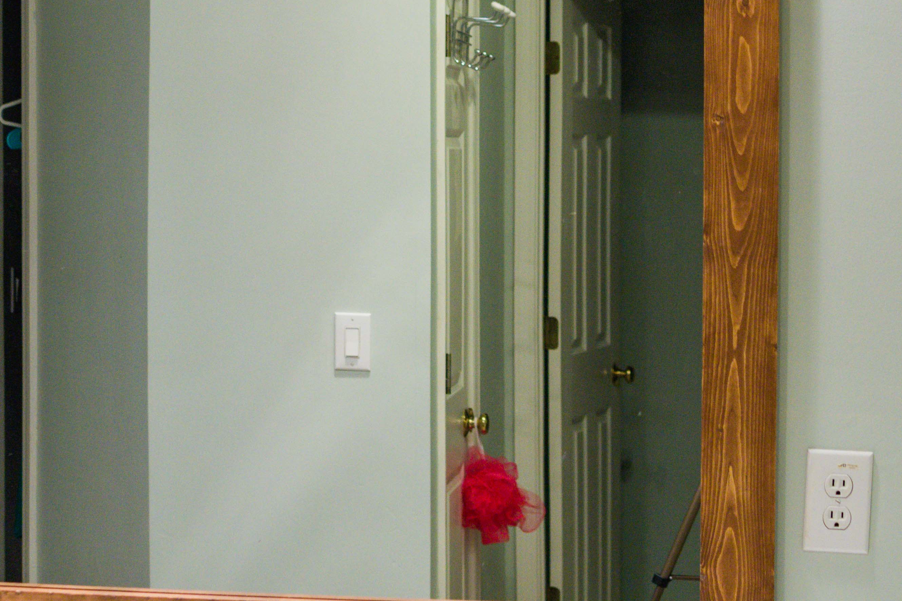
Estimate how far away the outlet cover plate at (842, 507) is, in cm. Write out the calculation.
Edges: (840, 450), (835, 552)
Physical span ≈ 11.4 cm
Span in pixels = √((840 − 835)² + (552 − 450)²) = 102 px
Focal length ≈ 1420 px
Depth = focal length × physical span ÷ span in pixels = 1420 × 11.4 ÷ 102 = 158.7 cm
